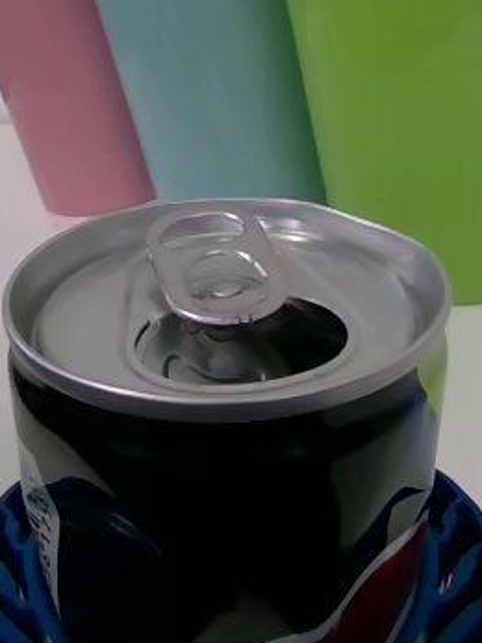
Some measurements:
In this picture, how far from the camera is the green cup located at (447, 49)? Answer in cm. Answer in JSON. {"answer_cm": 31.4}
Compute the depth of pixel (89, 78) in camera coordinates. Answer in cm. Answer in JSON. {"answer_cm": 53.5}
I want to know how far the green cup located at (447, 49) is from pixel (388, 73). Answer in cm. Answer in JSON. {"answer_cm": 2.9}
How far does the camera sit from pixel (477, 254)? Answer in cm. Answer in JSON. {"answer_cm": 37.1}
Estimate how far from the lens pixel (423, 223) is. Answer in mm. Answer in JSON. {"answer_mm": 369}
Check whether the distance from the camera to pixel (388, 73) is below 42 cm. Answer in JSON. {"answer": true}
